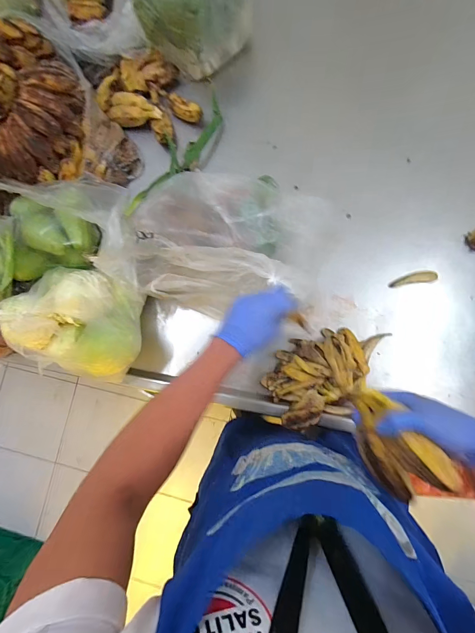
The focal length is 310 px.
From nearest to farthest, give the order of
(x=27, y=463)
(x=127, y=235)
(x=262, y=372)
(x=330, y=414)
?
1. (x=127, y=235)
2. (x=330, y=414)
3. (x=262, y=372)
4. (x=27, y=463)

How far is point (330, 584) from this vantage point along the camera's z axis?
0.787 feet

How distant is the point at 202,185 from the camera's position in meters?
0.604

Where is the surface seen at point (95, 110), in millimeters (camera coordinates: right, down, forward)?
(-311, -451, 672)

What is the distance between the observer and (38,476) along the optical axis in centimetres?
149.7

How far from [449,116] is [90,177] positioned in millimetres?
835

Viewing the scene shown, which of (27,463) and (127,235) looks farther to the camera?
(27,463)

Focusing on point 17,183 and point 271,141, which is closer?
point 17,183

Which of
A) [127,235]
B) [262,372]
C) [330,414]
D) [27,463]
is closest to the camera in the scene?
[127,235]

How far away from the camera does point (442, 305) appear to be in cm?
66.2

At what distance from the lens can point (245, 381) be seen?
703 millimetres

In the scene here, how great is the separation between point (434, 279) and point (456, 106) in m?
0.423

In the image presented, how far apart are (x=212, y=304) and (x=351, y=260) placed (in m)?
0.332

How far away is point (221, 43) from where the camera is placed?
0.686 metres

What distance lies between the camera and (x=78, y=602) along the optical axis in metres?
0.230

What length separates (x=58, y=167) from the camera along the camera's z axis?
0.639 meters

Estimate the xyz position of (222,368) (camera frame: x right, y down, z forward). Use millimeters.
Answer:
(-22, 76, 451)

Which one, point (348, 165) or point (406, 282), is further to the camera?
point (348, 165)

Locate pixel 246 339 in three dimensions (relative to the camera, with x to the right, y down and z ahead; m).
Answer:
(0.016, 0.040, 0.530)

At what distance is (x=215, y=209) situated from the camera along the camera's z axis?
0.605 meters

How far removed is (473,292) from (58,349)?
2.812 ft

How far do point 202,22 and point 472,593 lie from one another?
4.437 ft

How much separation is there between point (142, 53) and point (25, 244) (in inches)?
20.13
